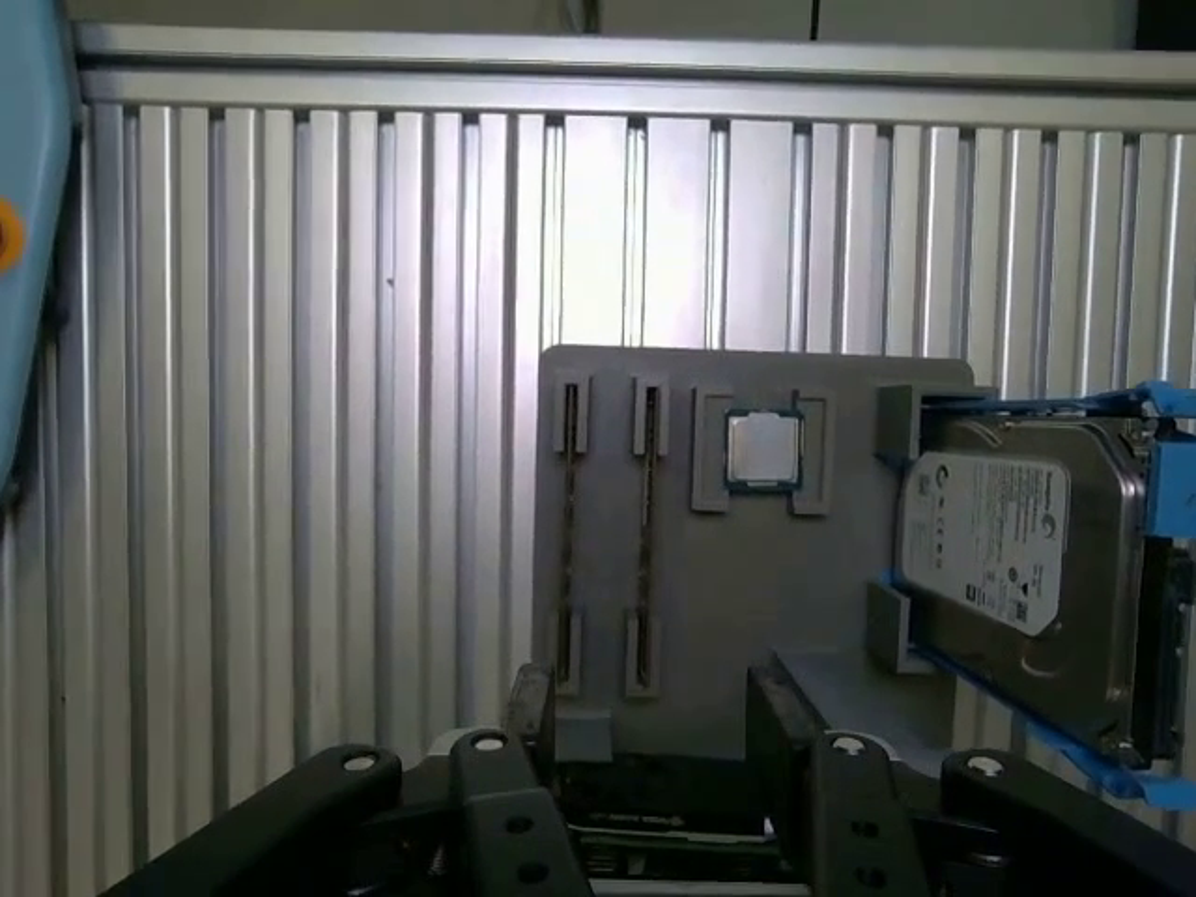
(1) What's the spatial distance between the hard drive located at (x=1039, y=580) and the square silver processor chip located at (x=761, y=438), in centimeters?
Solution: Roughly 12.8 centimeters in a straight line.
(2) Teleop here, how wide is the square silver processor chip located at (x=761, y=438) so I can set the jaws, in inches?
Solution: Best guess: 1.3 inches.
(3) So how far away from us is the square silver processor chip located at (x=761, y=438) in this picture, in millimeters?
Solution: That's 336 millimeters.
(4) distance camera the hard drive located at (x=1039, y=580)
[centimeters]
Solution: Somewhere near 24.1 centimeters.
